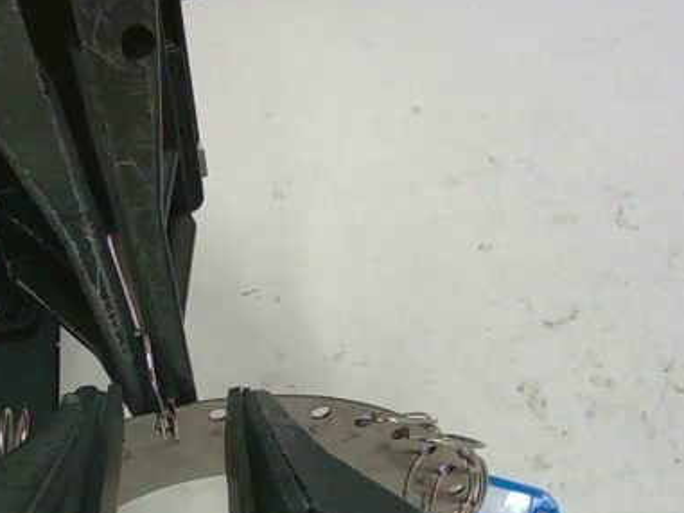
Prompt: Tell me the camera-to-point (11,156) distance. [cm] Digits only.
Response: 15.8

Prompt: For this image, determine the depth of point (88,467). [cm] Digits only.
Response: 10.7

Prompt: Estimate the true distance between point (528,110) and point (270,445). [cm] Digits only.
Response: 46.8

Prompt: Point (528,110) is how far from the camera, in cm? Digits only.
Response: 54.3

